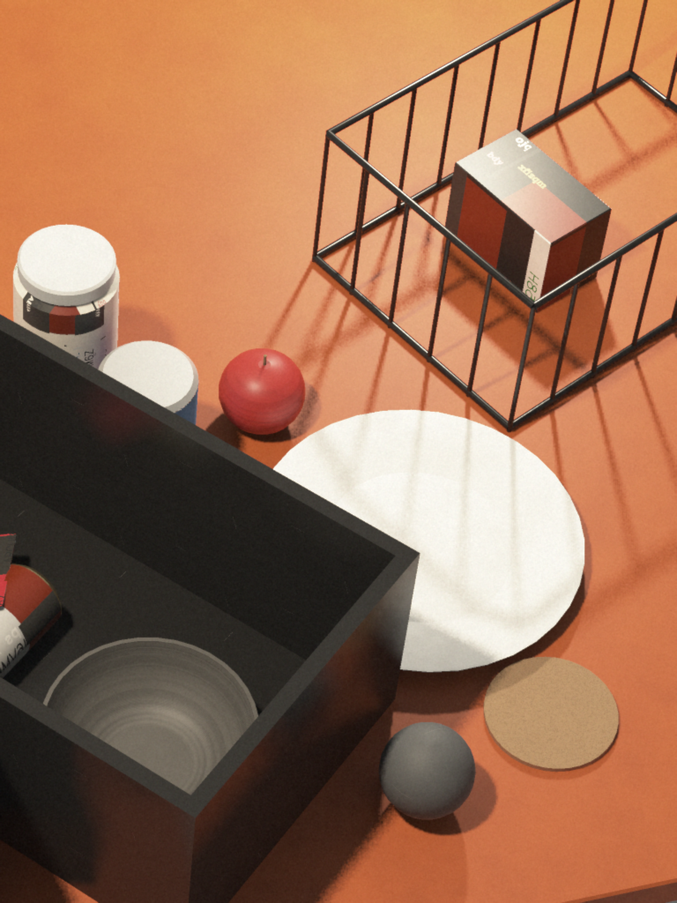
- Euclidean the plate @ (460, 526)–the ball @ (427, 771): 0.9 ft
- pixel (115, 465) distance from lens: 6.6 ft
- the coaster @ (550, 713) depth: 6.6 ft
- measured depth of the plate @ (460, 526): 6.9 ft
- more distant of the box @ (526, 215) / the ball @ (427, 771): The box
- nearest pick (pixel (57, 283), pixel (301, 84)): Pixel (57, 283)
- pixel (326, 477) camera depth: 7.0 ft
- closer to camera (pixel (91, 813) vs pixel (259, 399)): Pixel (91, 813)
